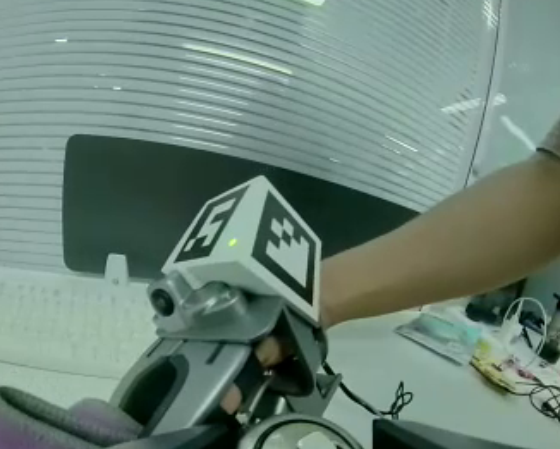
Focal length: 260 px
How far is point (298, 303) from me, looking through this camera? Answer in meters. 0.129 m
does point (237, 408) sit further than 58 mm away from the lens yes
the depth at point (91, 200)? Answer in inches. 16.3 in
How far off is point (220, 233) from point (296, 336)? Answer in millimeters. 67 mm
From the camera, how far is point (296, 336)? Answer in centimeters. 11.9 cm
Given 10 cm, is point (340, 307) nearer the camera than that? no
